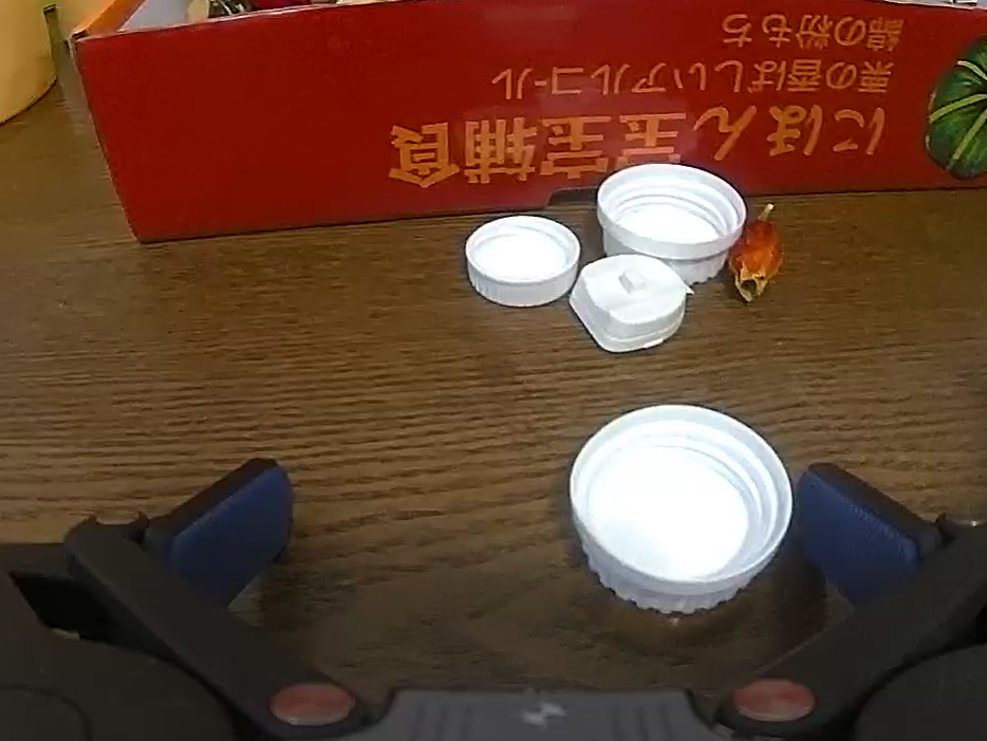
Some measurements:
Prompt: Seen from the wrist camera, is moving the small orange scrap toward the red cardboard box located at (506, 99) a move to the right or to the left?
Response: left

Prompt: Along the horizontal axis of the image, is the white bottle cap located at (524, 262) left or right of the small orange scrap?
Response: left

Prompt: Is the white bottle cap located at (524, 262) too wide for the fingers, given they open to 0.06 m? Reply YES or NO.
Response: NO

